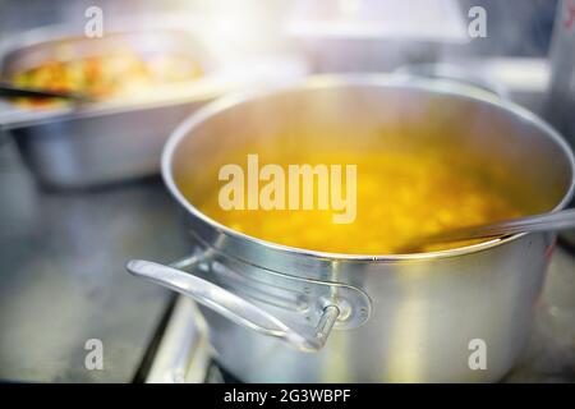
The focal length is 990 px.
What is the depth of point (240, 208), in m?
0.850
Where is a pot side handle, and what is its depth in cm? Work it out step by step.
Position in the image: (234, 304)
Edges: (127, 266), (326, 338)
Apparent size = sqrt((326 - 127)^2 + (338 - 266)^2) = 212 px
Physical size: about 14.0 cm
Depth = focal length * physical size / apparent size = 990 * 14.0 / 212 = 65.4 cm
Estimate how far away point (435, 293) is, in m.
0.673
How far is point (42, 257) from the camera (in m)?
0.888
